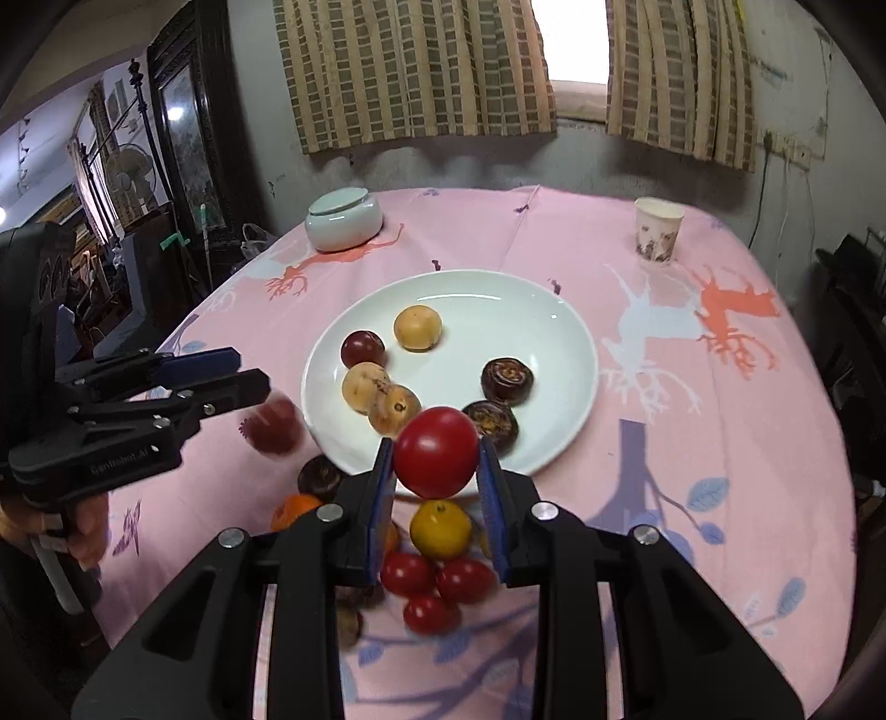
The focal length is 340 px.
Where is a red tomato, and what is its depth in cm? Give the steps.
Pixel: (437, 451)
Edge pixels: (409, 489), (467, 416)
Apparent size = √((467 − 409)² + (489 − 416)²) = 93 px
Real size ≈ 3.1 cm
Depth = focal length × real size / apparent size = 340 × 3.1 / 93 = 11.3 cm
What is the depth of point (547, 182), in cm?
95.8
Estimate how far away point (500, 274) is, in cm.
35.5
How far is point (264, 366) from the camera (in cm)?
35.9
